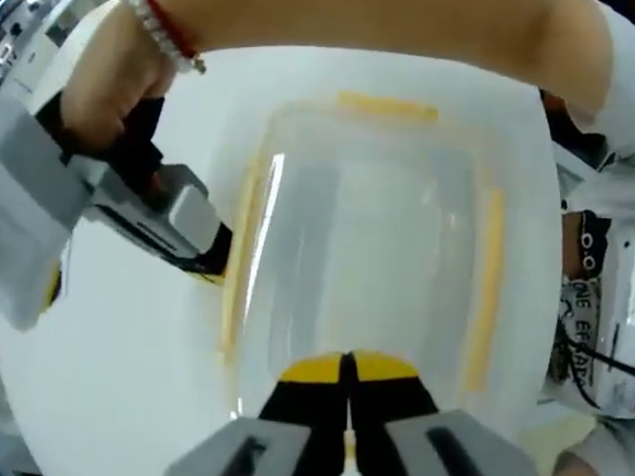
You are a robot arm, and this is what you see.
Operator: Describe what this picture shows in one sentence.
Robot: A clear plastic container with yellow strips along its edges sits on a white surface, with a person's arm holding a grey and black device at its left and a black, grey and yellow gripper at the bottom of the view.
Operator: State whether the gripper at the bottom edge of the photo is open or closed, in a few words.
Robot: It looks closed.
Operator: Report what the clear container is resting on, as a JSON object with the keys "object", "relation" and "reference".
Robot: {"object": "clear container", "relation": "on", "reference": "white surface"}
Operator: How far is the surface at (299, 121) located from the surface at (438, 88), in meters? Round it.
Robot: Estimated: 0.15 meters.
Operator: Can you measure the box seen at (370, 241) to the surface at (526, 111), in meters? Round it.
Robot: They're about 0.25 meters apart.
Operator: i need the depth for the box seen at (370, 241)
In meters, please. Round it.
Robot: 0.21 meters from the camera.
